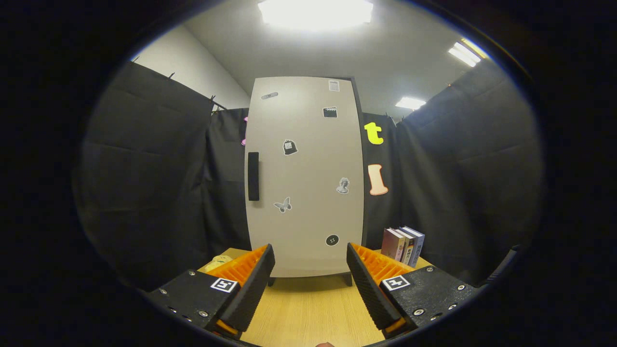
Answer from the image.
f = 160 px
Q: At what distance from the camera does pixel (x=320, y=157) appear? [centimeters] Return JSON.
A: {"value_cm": 42.4}
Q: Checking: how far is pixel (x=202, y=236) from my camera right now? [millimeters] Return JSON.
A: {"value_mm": 840}
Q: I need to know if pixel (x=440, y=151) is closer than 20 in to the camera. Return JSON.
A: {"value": false}
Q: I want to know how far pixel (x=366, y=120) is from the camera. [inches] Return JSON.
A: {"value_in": 58.0}
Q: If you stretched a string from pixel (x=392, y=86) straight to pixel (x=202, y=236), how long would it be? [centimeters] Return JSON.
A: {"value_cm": 343.3}
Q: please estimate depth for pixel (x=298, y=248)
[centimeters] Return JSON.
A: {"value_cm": 40.3}
